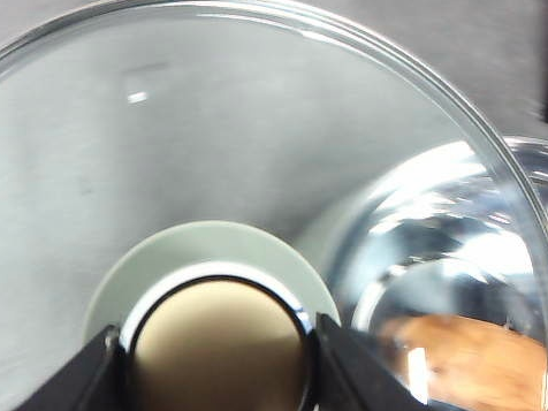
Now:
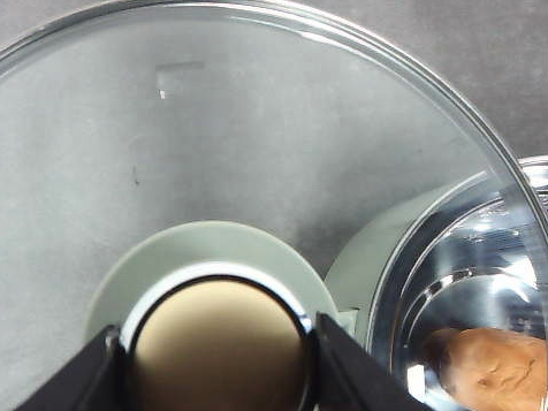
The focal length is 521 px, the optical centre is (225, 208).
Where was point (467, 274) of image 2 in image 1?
[416, 261]
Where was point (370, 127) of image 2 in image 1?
[317, 120]
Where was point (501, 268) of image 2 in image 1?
[448, 253]
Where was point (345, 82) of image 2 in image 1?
[289, 77]
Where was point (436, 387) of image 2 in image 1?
hidden
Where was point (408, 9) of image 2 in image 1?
[347, 0]
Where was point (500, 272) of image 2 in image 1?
[447, 257]
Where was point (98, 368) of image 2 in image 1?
on the gripper
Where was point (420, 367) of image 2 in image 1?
hidden
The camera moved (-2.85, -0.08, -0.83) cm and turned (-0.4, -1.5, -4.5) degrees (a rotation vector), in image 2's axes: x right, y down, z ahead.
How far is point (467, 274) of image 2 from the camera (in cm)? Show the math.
In image 1: (416, 261)
Lens distortion: small
Corrected for the turn = (416, 261) rotated by (0.4, 1.5, 4.5) degrees = (427, 273)
Disparity in x = 427 − 467 = -40 px
Pixels from centre = 427 − 225 = 202 px
Depth = (focal length × move right − pixels from centre × move ahead) ÷ disparity = (521 × (-2.85) − 202 × (-0.83)) ÷ (-40) = (-1484.85 − (-167.66)) ÷ (-40) = -1317.19 ÷ (-40) = 32.9 cm
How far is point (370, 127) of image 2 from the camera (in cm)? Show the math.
In image 1: (317, 120)
Lens distortion: small
Corrected for the turn = (317, 120) rotated by (0.4, 1.5, 4.5) degrees = (338, 124)
Disparity in x = 338 − 370 = -32 px
Pixels from centre = 338 − 225 = 113 px
Depth = (focal length × move right − pixels from centre × move ahead) ÷ disparity = (521 × (-2.85) − 113 × (-0.83)) ÷ (-32) = (-1484.85 − (-93.79)) ÷ (-32) = -1391.06 ÷ (-32) = 43.5 cm
